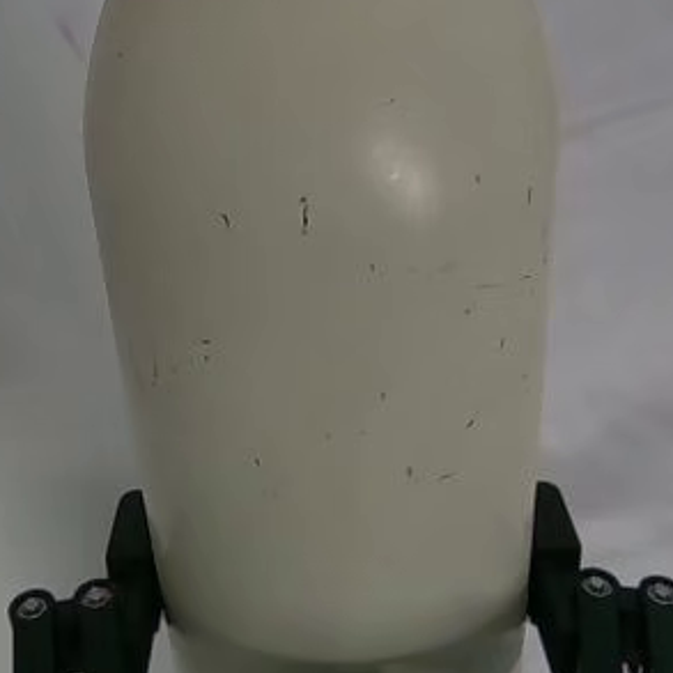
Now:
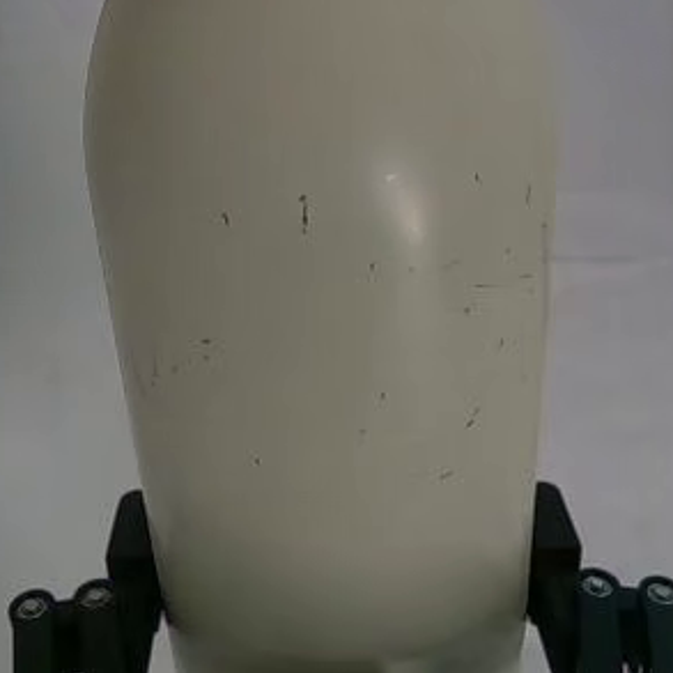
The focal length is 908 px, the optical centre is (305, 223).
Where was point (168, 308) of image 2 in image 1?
moved
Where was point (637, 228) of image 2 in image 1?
out of view
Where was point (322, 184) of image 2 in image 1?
moved
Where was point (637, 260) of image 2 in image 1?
out of view
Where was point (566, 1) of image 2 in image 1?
out of view
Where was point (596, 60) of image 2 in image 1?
out of view
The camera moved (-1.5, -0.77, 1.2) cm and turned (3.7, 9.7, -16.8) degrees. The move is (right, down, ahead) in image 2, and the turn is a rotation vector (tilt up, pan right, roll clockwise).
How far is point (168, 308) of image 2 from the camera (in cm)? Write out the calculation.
In image 1: it moved, so can't triangulate
Depth ≈ 12.1 cm
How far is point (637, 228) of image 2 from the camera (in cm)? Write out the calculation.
In image 1: out of view, so can't triangulate
Depth ≈ 53.0 cm
